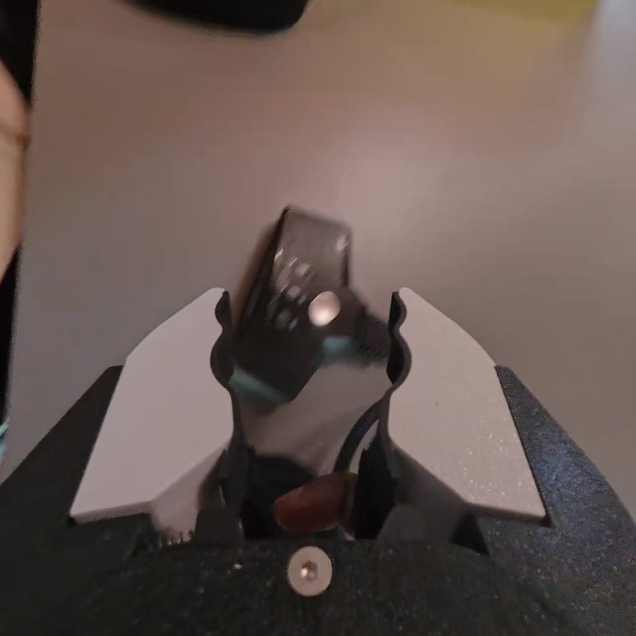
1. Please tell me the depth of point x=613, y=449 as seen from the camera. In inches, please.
11.0 inches
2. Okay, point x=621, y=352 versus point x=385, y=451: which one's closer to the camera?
point x=385, y=451
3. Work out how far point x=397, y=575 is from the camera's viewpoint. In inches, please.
2.0 inches
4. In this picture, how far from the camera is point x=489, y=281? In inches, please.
10.1 inches
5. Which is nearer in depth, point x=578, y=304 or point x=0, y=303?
point x=0, y=303
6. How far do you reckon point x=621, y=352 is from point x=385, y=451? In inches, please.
12.4 inches
